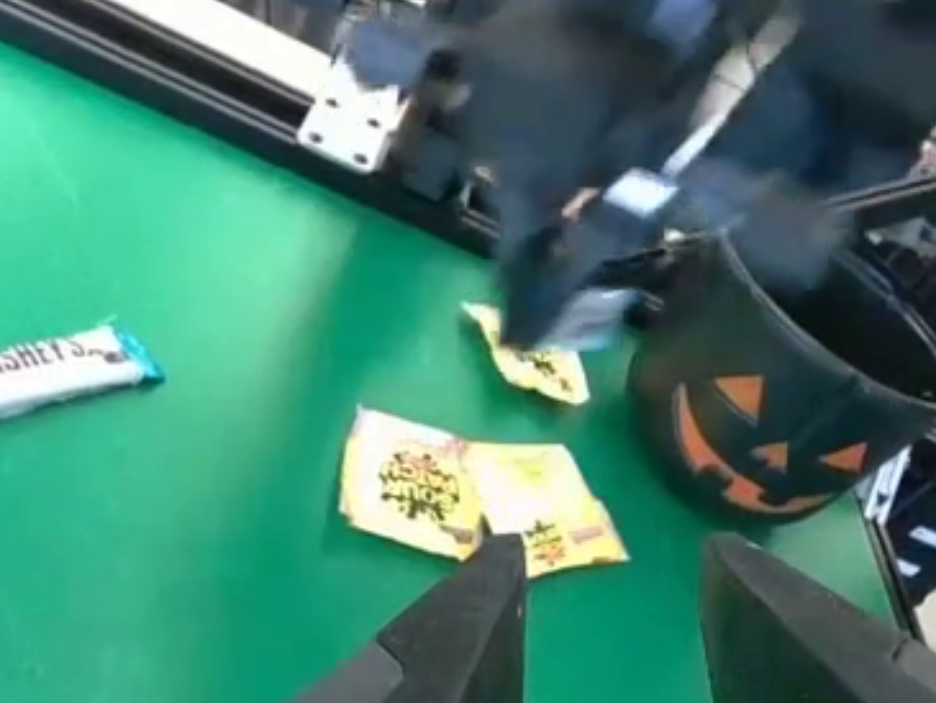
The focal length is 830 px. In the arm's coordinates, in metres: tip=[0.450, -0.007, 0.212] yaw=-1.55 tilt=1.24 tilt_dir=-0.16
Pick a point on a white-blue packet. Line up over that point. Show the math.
White-blue packet: pixel (24, 378)
Spot straight below the gripper: below the picture
Error right in the picture ≈ -0.144 m
Error up in the picture ≈ 0.190 m
Picture right, in the arm's axes = (cos(yaw), sin(yaw)) = (cos(-1.55), sin(-1.55)) = (0.021, -1.000)
Picture up, in the arm's axes = (-sin(yaw), cos(yaw)) = (1.000, 0.021)
Move = error right × picture right + error up × picture up = -0.144 × (0.021, -1.000) + 0.190 × (1.000, 0.021) = (0.187, 0.148) m
New position = tip + move = (0.450, -0.007) + (0.187, 0.148) = (0.637, 0.141) m
Length of the move = √(0.187² + 0.148²) = 0.238 m
Lined up before moving (within 0.02 m)? 0.238 ≥ 0.02, so no
